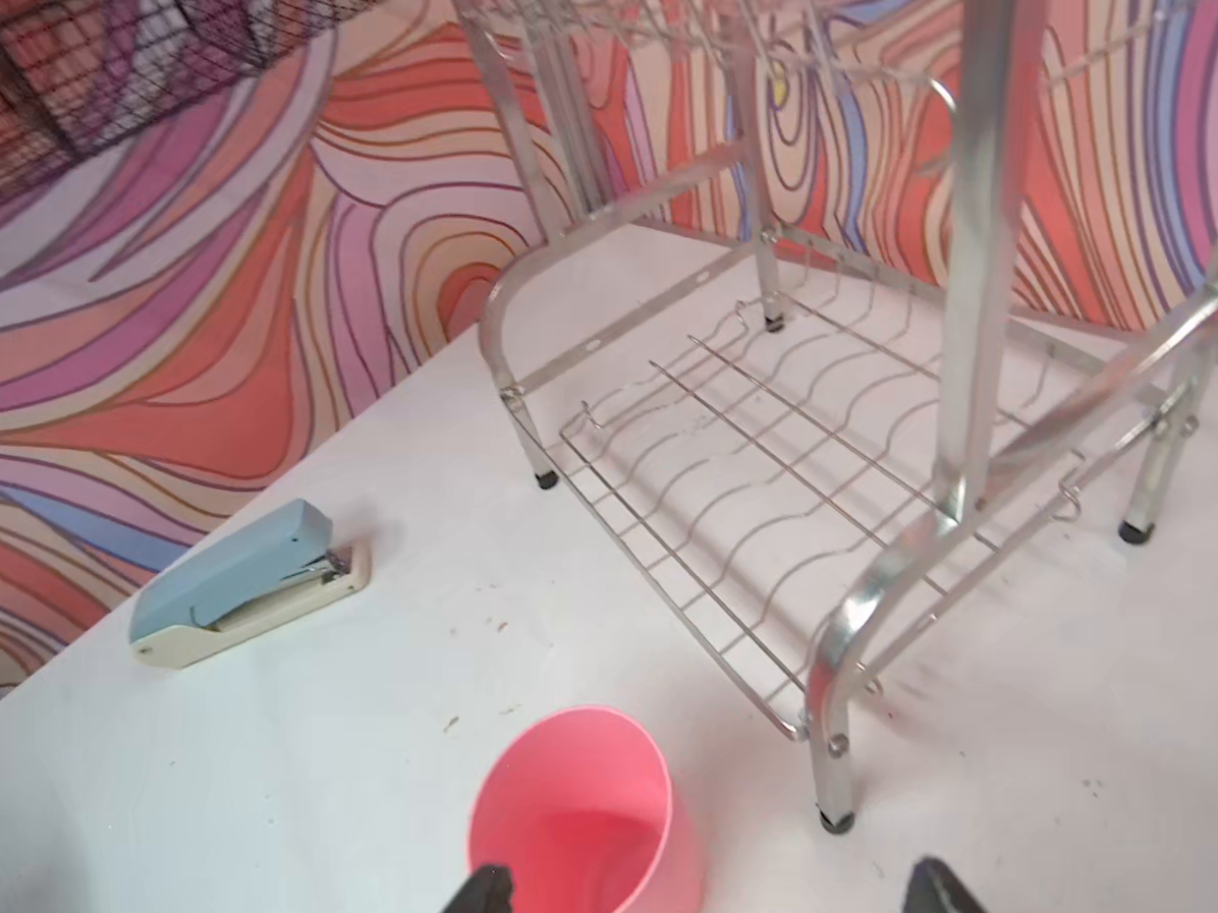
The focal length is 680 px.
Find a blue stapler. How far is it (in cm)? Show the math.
Location: (270, 572)
Endpoints: (130, 632), (330, 543)
Size in pixels = sqrt((330 - 130)^2 + (632 - 543)^2) = 219 px
Real size ≈ 14.2 cm
Depth = focal length * real size / size in pixels = 680 * 14.2 / 219 = 44.1 cm
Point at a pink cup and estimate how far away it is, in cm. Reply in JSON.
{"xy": [583, 818], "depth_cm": 31.3}
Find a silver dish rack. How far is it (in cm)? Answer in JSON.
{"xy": [868, 428], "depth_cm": 48.6}
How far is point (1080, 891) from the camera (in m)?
0.29
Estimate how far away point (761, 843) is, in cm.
32.9
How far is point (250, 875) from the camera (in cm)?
37.6
